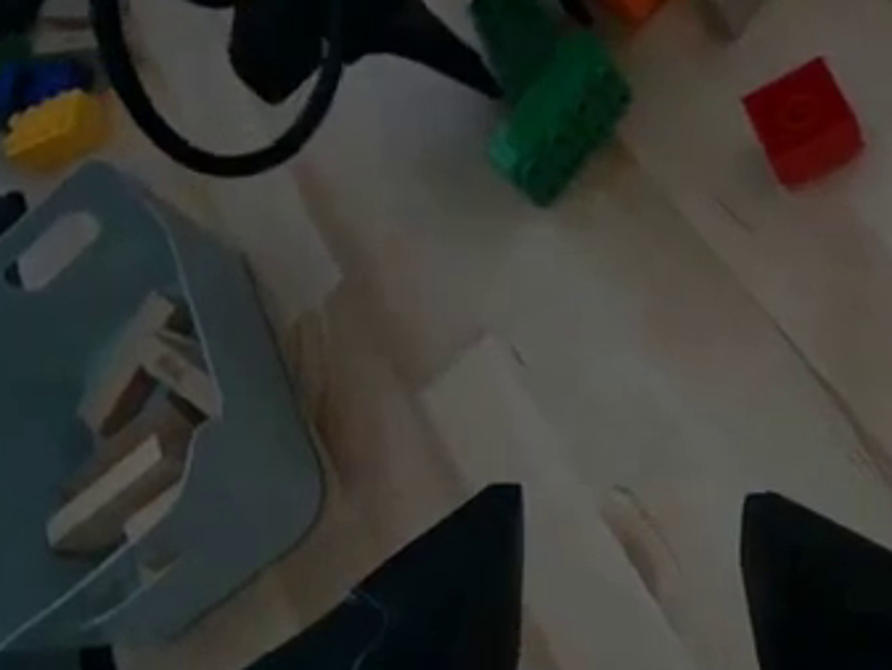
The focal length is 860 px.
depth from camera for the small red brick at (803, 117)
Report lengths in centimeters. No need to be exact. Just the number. 30
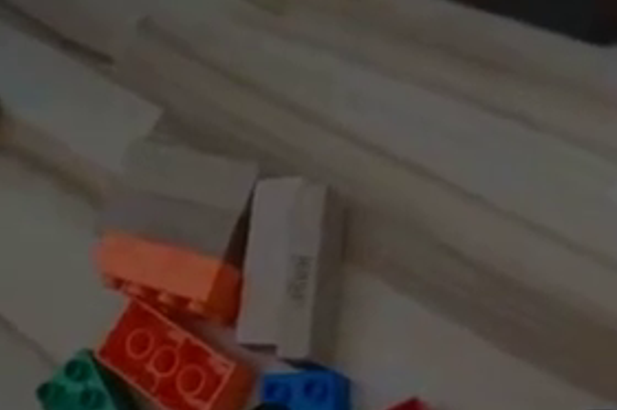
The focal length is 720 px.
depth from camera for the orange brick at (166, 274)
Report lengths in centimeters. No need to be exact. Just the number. 30
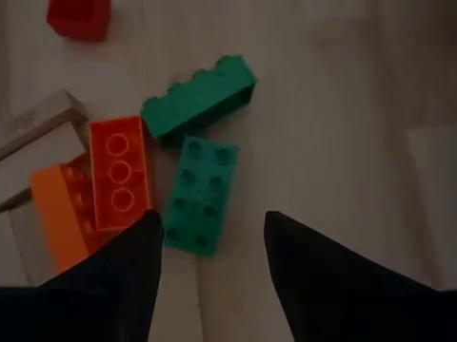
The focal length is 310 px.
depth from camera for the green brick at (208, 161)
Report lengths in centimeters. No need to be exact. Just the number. 17
